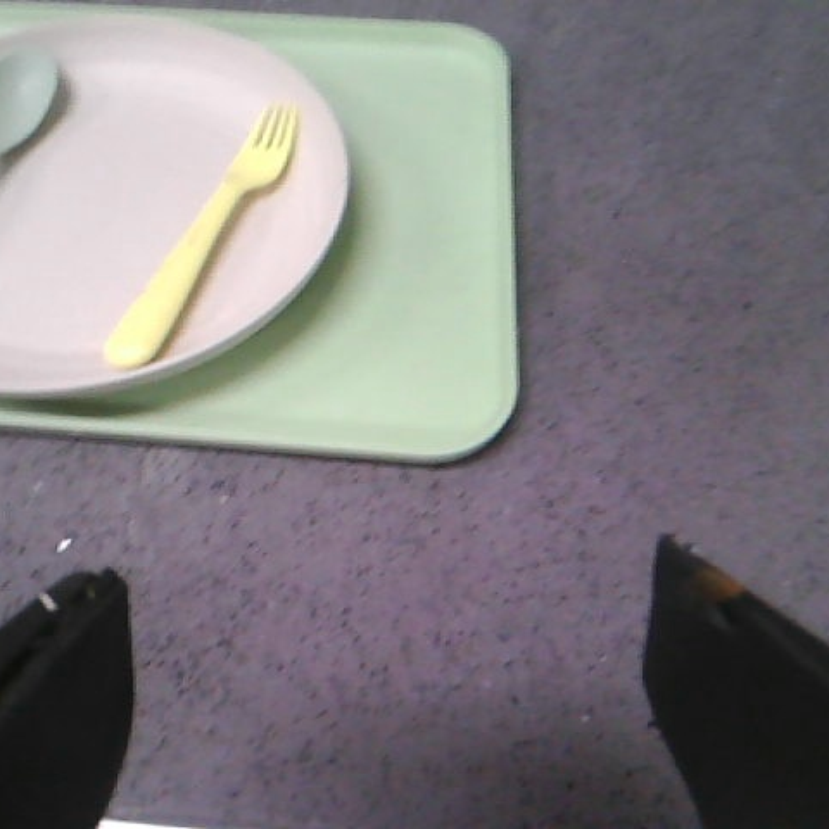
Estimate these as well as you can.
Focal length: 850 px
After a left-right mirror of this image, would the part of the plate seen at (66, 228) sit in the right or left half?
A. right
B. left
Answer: A.
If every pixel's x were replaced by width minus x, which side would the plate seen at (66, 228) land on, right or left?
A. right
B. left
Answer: A.
